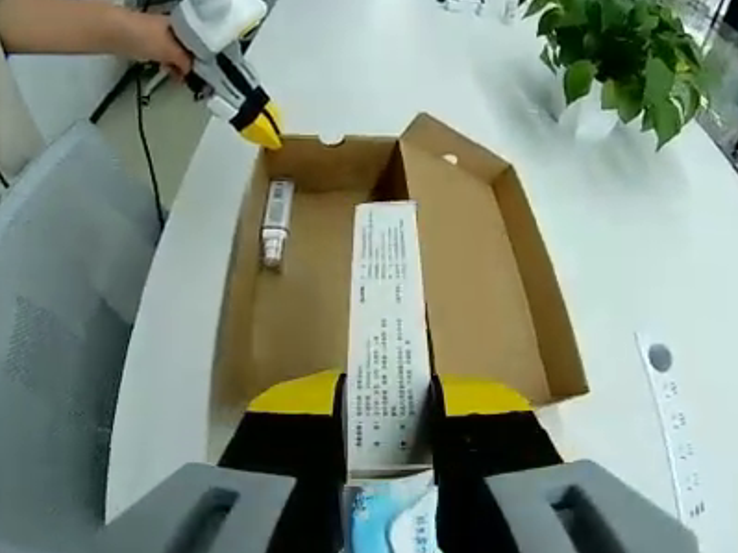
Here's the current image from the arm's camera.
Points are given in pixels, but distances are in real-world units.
[INFO] pixel x=705, y=330 to pixel x=291, y=513 dist: 588 mm
[INFO] pixel x=158, y=322 to pixel x=128, y=265 dist: 88 mm
[INFO] pixel x=463, y=52 to pixel x=343, y=167 dist: 539 mm
[INFO] extra depth of pixel x=463, y=52 over pixel x=343, y=167: 310 mm
[INFO] more distant of pixel x=291, y=513 / pixel x=158, y=322: Pixel x=158, y=322
[INFO] pixel x=171, y=463 range from camera: 291 mm
[INFO] pixel x=705, y=330 camera depth: 394 mm
[INFO] measured depth of pixel x=128, y=265: 391 mm
